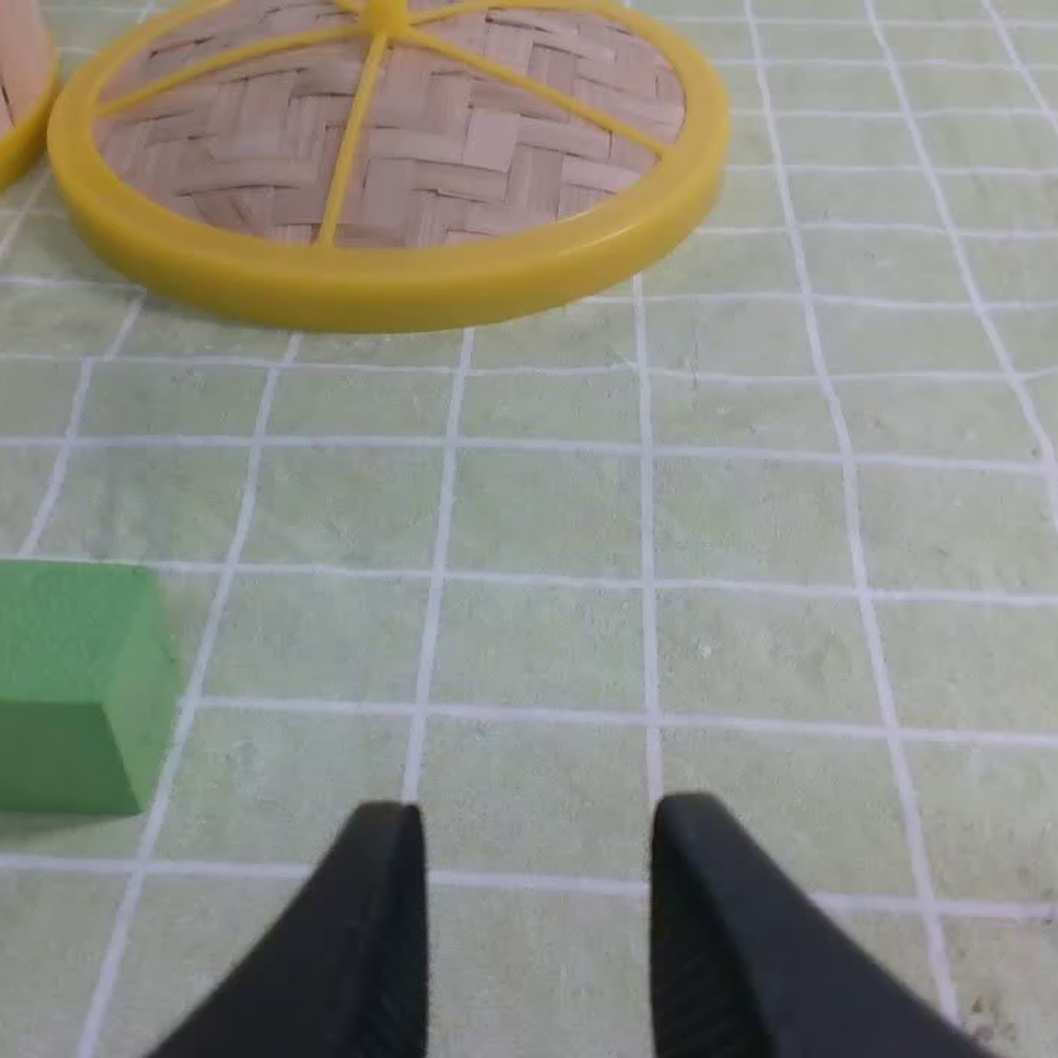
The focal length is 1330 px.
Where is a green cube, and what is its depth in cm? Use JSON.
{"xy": [50, 681], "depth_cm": 23.6}
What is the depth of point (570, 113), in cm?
41.3
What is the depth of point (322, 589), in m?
0.30
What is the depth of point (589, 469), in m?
0.33
